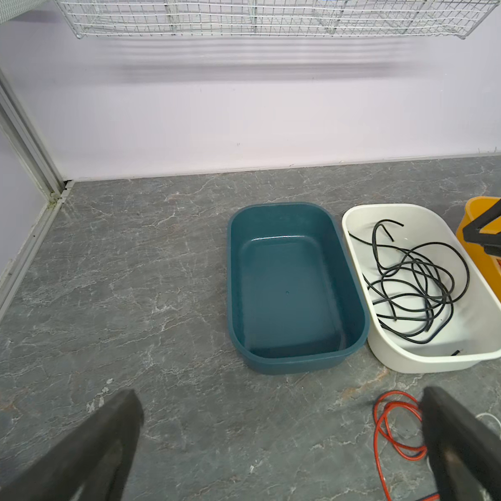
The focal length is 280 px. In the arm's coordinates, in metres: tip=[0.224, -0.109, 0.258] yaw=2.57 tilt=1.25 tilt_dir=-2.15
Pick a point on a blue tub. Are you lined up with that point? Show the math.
Blue tub: pixel (299, 315)
Where the gripper would land, going straight down: (261, 499)
Gap right in the picture ≈ 0.048 m
Gap up in the picture ≈ 0.184 m
Picture right, in the arm's axes = (cos(yaw), sin(yaw)) = (cos(2.57), sin(2.57)) = (-0.841, 0.541)
Picture up, in the arm's axes = (-sin(yaw), cos(yaw)) = (-0.541, -0.841)
Move = gap right · picture right + gap up · picture up = 0.048 · (-0.841, 0.541) + 0.184 · (-0.541, -0.841) = (-0.140, -0.129) m
New position = tip + move = (0.224, -0.109) + (-0.140, -0.129) = (0.084, -0.238) m
Distance to move = √((-0.140)² + (-0.129)²) = 0.190 m
Lined up (within 0.02 m)? 0.190 ≥ 0.02, so no
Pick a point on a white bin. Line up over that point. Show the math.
White bin: pixel (479, 331)
Where the gripper would land, going straight down: (261, 499)
Gap right in the picture ≈ 0.278 m
Gap up in the picture ≈ 0.152 m
Picture right, in the arm's axes = (cos(yaw), sin(yaw)) = (cos(2.57), sin(2.57)) = (-0.841, 0.541)
Picture up, in the arm's axes = (-sin(yaw), cos(yaw)) = (-0.541, -0.841)
Move = gap right · picture right + gap up · picture up = 0.278 · (-0.841, 0.541) + 0.152 · (-0.541, -0.841) = (-0.316, 0.023) m
New position = tip + move = (0.224, -0.109) + (-0.316, 0.023) = (-0.092, -0.086) m
Distance to move = √((-0.316)² + 0.023²) = 0.317 m
Lined up before moving (within 0.02 m)? 0.317 ≥ 0.02, so no
